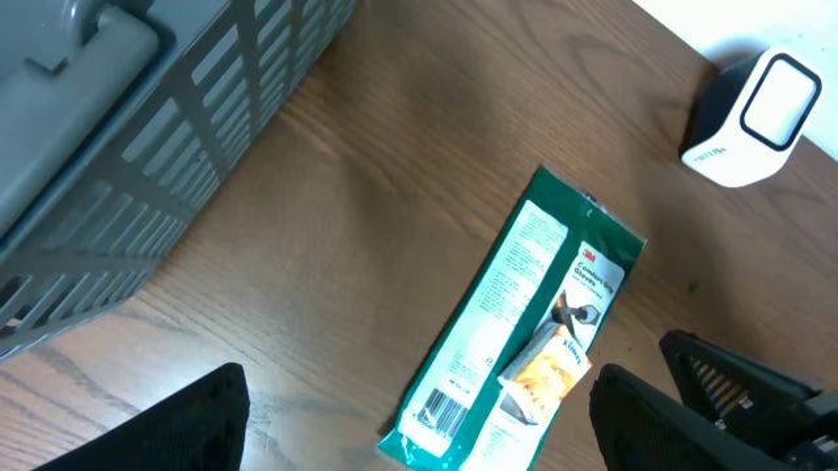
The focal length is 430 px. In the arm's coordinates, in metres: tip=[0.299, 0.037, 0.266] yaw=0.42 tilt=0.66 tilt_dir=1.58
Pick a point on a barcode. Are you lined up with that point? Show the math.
Barcode: at (440, 418)
Going straight down, the gripper lands at: (321, 320)
Offset right in the image ~ 0.100 m
Offset up in the image ~ -0.081 m
Image right, in the arm's axes = (cos(yaw), sin(yaw)) = (cos(0.42), sin(0.42)) = (0.913, 0.408)
Image up, in the arm's axes = (-sin(yaw), cos(yaw)) = (-0.408, 0.913)
Move = offset right * image right + offset up * image up = 0.100 * (0.913, 0.408) + (-0.081) * (-0.408, 0.913) = (0.124, -0.033) m
Goal = tip + move = (0.299, 0.037) + (0.124, -0.033) = (0.423, 0.004) m
Length of the move = sqrt(0.124**2 + (-0.033)**2) = 0.128 m
Lined up (within 0.02 m)? 0.128 >= 0.02, so no
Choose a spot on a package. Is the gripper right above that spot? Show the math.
Package: at (559, 261)
Going straight down, the gripper lands at: (321, 320)
Offset right in the image ~ 0.219 m
Offset up in the image ~ 0.057 m
Image right, in the arm's axes = (cos(yaw), sin(yaw)) = (cos(0.42), sin(0.42)) = (0.913, 0.408)
Image up, in the arm's axes = (-sin(yaw), cos(yaw)) = (-0.408, 0.913)
Move = offset right * image right + offset up * image up = 0.219 * (0.913, 0.408) + 0.057 * (-0.408, 0.913) = (0.177, 0.141) m
Goal = tip + move = (0.299, 0.037) + (0.177, 0.141) = (0.476, 0.178) m
Length of the move = sqrt(0.177**2 + 0.141**2) = 0.226 m
Lined up (within 0.02 m)? 0.226 >= 0.02, so no
